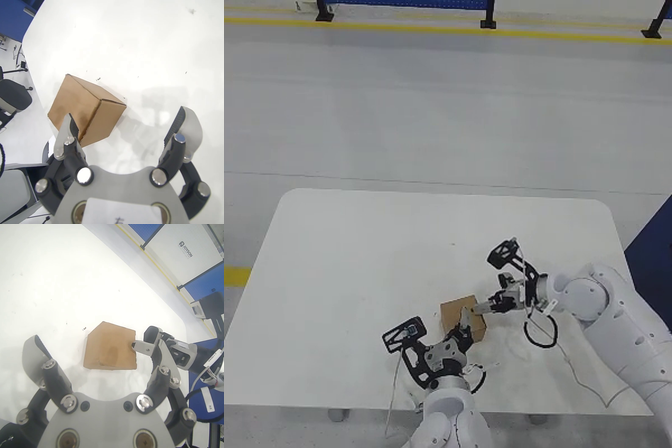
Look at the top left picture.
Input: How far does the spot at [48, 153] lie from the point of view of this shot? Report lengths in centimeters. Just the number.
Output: 90.8
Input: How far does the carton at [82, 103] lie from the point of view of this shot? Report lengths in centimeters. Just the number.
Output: 13.0
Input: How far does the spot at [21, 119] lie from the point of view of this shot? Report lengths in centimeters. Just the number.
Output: 203.2
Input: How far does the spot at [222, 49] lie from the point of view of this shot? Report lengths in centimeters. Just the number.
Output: 11.7
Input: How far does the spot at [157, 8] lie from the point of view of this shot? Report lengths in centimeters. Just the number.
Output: 16.1
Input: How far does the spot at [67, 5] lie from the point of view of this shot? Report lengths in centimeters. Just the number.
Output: 28.7
